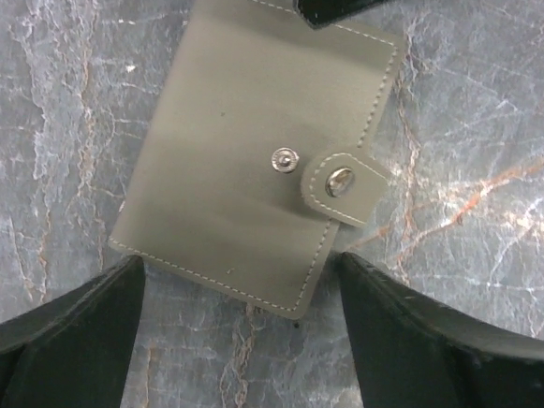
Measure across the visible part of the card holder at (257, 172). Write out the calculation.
True span ≈ 8.9 cm
Edge pixels: (157, 109), (383, 192)
Span in the image = √((383 - 157)² + (192 - 109)²) = 241 px
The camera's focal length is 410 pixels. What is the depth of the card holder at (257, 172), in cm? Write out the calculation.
Depth = focal length · true span / span in the image = 410 · 8.9 / 241 = 15.1 cm
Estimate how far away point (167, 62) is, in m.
0.164
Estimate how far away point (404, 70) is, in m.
0.151
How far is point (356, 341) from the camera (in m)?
0.128
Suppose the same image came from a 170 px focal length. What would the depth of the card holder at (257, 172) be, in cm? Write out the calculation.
Depth = focal length · true span / span in the image = 170 · 8.9 / 241 = 6.3 cm
